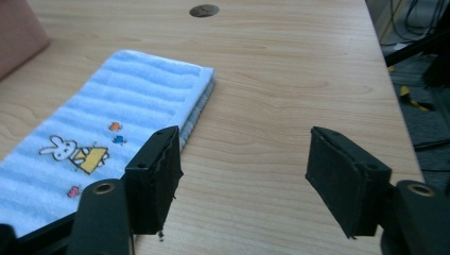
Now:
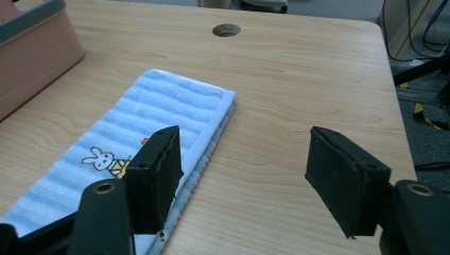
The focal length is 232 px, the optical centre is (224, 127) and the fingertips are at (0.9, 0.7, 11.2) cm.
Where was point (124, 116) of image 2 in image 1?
[90, 101]
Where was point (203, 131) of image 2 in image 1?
[178, 111]
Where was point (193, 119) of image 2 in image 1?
[167, 99]
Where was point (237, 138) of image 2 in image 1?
[216, 118]
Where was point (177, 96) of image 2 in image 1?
[150, 76]
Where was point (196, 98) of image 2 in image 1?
[171, 77]
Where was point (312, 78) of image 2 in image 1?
[297, 52]
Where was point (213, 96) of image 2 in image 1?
[189, 74]
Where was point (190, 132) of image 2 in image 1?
[163, 113]
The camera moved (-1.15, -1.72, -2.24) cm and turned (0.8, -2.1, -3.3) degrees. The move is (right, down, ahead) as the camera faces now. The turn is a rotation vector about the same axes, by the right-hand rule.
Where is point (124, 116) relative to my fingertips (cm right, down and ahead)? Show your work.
Match in image 1: (90, 101)
Lens distortion: small
Corrected for the turn = (90, 101) rotated by (-0.8, 2.1, 3.3) degrees = (103, 98)
Parallax in x = 103 - 124 = -21 px
Pixels from centre = 103 - 224 = -121 px
Depth = (focal length · move right - pixels from centre · move ahead) / parallax = (232 · (-1.15) - (-121) · (-2.24)) / (-21) = (-266.8 - 271.04) / (-21) = -537.84 / (-21) = 25.6 cm
Right of the camera = (x - centre x) · depth / focal length = (124 - 224) · 25.6 / 232 = -11.0 cm
Down from the camera = (y - centre y) · depth / focal length = (116 - 127) · 25.6 / 232 = -1.2 cm
From the fingertips = (right, down, depth) - fingertips = (-11.0, -1.2, 25.6) - (0.9, 0.7, 11.2) = (-11.9, -1.9, 14.4) cm
Between the fingers? no
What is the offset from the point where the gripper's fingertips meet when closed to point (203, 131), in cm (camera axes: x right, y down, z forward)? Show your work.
Match in image 1: (178, 111)
Lens distortion: small
Corrected for the turn = (178, 111) rotated by (-0.8, 2.1, 3.3) degrees = (188, 112)
Parallax in y = 112 - 131 = -19 px
Pixels from centre = 112 - 127 = -15 px
Depth = (focal length · move down - pixels from centre · move ahead) / parallax = (232 · (-1.72) - (-15) · (-2.24)) / (-19) = (-399.04 - 33.6) / (-19) = -432.64 / (-19) = 22.8 cm
Right of the camera = (x - centre x) · depth / focal length = (203 - 224) · 22.8 / 232 = -2.1 cm
Down from the camera = (y - centre y) · depth / focal length = (131 - 127) · 22.8 / 232 = 0.4 cm
From the fingertips = (right, down, depth) - fingertips = (-2.1, 0.4, 22.8) - (0.9, 0.7, 11.2) = (-3.0, -0.3, 11.6) cm
Between the fingers? no
